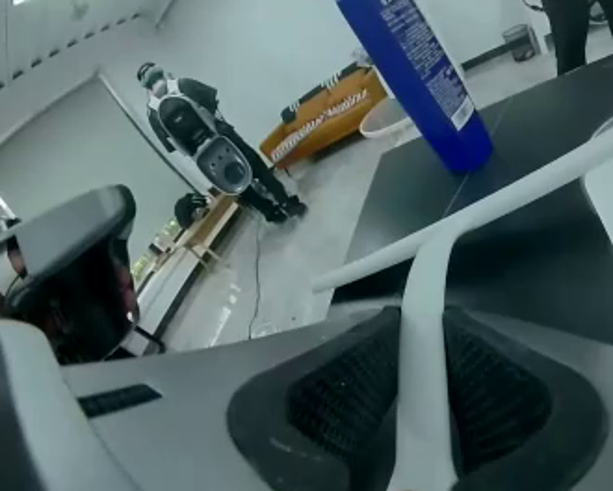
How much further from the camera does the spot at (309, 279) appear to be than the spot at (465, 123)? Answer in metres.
about 1.65 m
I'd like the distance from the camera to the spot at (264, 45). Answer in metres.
about 2.94 m
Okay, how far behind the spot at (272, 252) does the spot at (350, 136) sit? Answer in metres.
about 0.60 m
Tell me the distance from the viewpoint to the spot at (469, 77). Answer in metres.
about 1.98 m
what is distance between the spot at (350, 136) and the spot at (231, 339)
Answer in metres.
about 2.35 m
